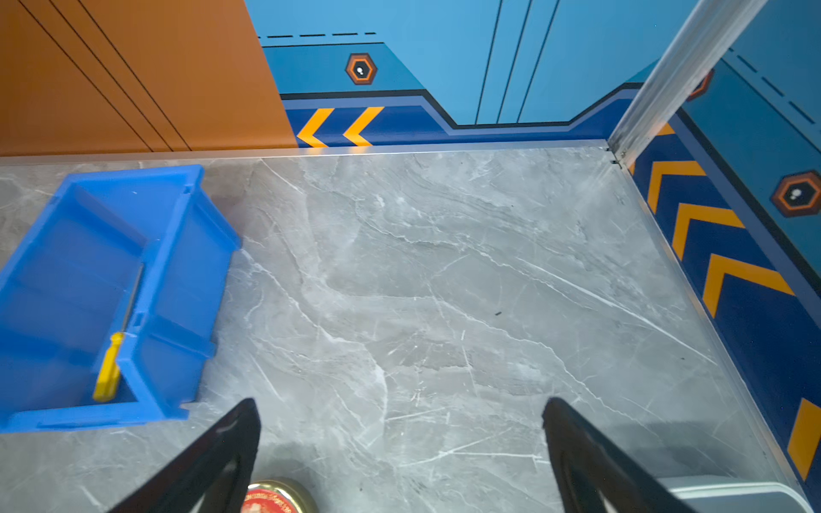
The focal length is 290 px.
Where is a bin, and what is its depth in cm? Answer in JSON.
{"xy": [121, 221], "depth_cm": 37.4}
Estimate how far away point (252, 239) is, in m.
0.416
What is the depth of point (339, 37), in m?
0.395
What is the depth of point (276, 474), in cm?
28.2
